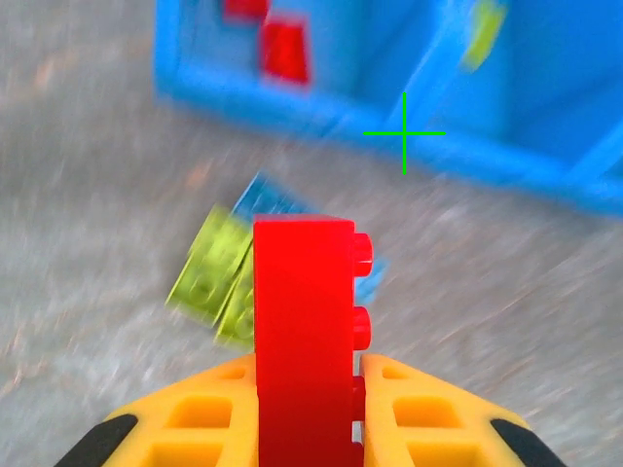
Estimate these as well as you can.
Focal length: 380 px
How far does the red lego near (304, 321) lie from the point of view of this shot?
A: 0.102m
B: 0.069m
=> B: 0.069m
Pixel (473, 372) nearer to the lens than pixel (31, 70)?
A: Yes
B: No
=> B: No
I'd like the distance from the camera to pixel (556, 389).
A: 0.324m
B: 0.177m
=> A: 0.324m
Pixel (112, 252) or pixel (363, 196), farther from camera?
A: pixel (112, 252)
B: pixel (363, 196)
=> B: pixel (363, 196)
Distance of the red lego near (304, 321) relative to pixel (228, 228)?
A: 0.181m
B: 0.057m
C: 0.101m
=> A: 0.181m
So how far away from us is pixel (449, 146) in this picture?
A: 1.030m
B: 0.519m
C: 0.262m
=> C: 0.262m
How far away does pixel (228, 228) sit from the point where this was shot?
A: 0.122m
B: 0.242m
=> B: 0.242m
